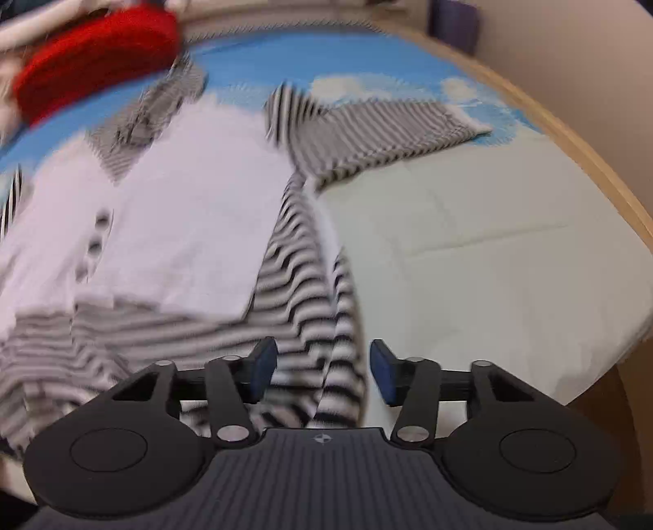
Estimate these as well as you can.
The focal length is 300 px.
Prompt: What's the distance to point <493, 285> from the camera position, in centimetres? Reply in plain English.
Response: In camera coordinates, point <493, 285> has a depth of 27.3 centimetres.

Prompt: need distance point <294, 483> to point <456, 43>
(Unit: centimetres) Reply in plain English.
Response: The real-world distance between point <294, 483> and point <456, 43> is approximately 139.2 centimetres.

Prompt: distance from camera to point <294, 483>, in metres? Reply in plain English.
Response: Point <294, 483> appears at a camera distance of 0.044 metres.

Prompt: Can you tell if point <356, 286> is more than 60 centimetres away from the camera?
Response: no

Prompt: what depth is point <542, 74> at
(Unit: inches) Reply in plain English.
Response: Point <542, 74> appears at a camera distance of 26.5 inches.

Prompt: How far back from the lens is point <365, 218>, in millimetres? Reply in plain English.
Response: Relative to the camera, point <365, 218> sits at a depth of 319 millimetres.

